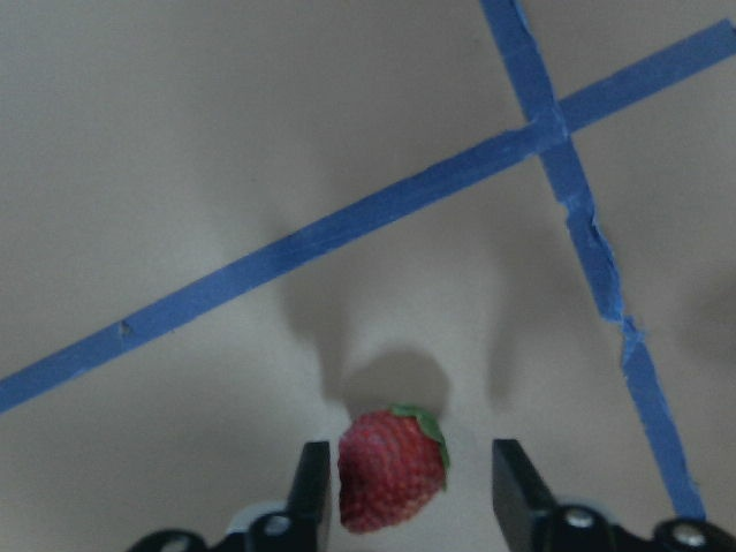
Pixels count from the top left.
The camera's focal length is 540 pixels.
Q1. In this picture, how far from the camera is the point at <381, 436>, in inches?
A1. 6.3 inches

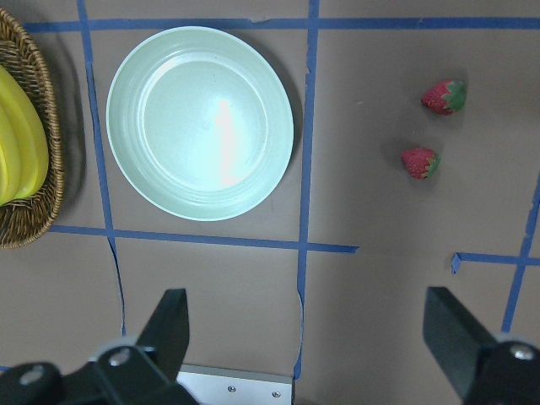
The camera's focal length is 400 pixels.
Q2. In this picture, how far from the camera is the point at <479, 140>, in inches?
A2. 15.4 inches

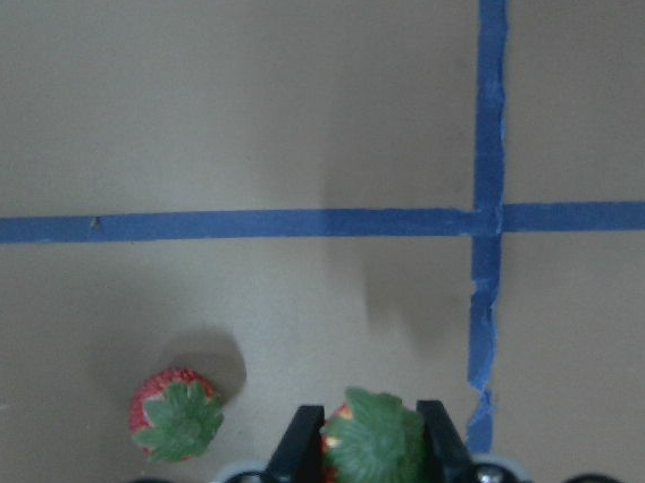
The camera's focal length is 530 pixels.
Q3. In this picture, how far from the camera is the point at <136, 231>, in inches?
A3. 7.4 inches

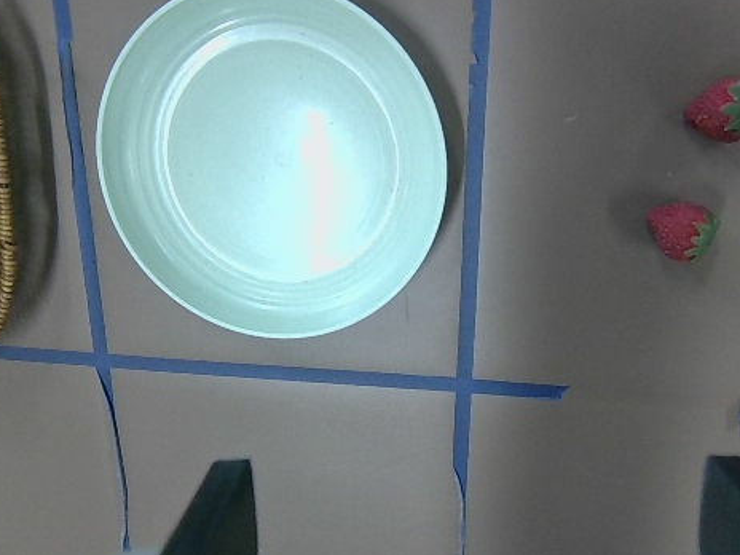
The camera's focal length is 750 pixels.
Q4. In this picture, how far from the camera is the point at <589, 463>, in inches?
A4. 17.9 inches

